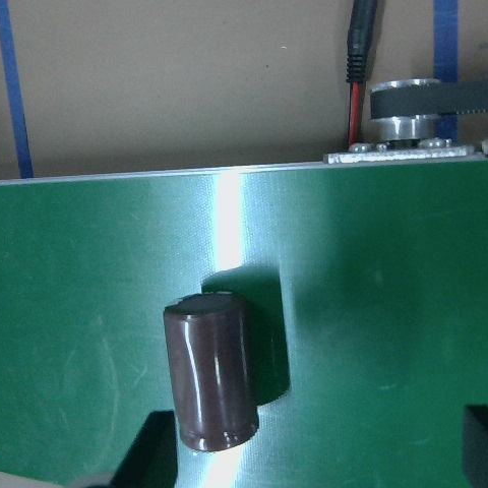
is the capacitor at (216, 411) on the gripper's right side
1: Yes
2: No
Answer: 2
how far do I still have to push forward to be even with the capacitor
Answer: 8 millimetres.
